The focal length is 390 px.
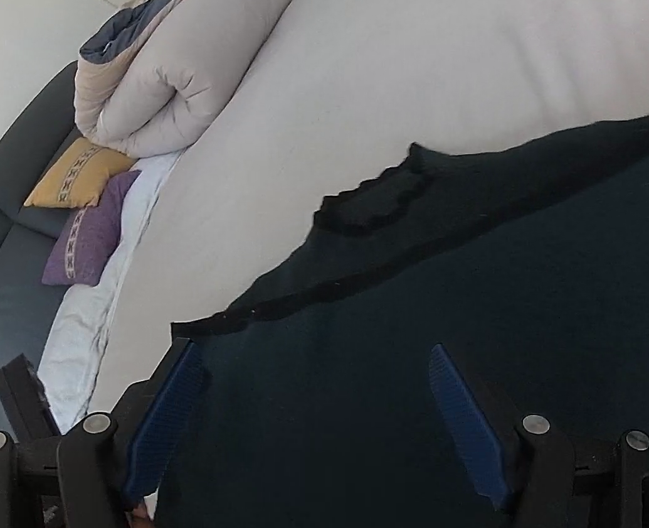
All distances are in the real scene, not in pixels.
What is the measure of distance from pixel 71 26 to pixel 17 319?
6.836ft

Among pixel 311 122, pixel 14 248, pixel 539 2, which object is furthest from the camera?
pixel 14 248

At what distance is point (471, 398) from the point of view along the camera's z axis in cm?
8.9

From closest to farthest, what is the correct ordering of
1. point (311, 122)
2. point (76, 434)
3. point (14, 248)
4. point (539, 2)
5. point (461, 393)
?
point (76, 434) → point (461, 393) → point (539, 2) → point (311, 122) → point (14, 248)

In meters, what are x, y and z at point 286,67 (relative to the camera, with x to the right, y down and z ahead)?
(-0.081, -0.430, 0.773)

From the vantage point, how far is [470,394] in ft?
0.300

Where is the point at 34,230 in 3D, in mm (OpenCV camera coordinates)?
(-1336, -142, 1425)

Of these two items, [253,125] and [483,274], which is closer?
[483,274]

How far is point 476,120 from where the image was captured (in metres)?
0.284

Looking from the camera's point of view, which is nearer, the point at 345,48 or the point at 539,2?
the point at 539,2

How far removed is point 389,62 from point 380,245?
298mm

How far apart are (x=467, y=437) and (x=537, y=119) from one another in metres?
0.238

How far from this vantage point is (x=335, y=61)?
57.2 centimetres

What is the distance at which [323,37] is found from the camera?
0.673 meters

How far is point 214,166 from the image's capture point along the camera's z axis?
0.828 metres

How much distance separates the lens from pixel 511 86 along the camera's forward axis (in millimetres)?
265

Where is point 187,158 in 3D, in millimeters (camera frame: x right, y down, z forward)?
(-412, -314, 1084)

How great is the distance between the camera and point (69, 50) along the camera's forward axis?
193.6 centimetres

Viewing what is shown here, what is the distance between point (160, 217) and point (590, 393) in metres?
1.064

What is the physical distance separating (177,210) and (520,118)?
83.2 centimetres

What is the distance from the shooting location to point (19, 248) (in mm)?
1367

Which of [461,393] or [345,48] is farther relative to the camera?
[345,48]

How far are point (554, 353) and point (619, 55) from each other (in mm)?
219
